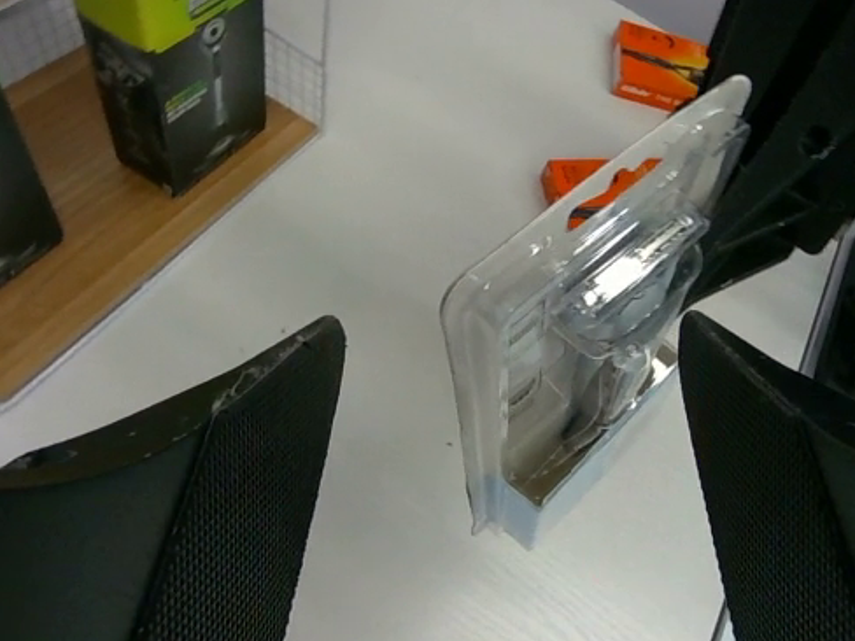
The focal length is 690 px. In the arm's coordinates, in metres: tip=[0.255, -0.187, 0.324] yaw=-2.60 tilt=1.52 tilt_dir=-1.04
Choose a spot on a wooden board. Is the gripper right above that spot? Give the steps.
Wooden board: at (125, 228)
Spot straight below the gripper: (499, 338)
Offset right in the picture ≈ -0.200 m
Offset up in the picture ≈ 0.213 m
Picture right, in the arm's axes = (cos(yaw), sin(yaw)) = (cos(-2.60), sin(-2.60)) = (-0.857, -0.516)
Picture up, in the arm's axes = (-sin(yaw), cos(yaw)) = (0.516, -0.857)
Move = offset right × picture right + offset up × picture up = -0.200 × (-0.857, -0.516) + 0.213 × (0.516, -0.857) = (0.281, -0.079) m
Goal = tip + move = (0.255, -0.187) + (0.281, -0.079) = (0.536, -0.266) m
Length of the move = √(0.281² + (-0.079)²) = 0.292 m
Lined up (within 0.02 m)? 0.292 ≥ 0.02, so no
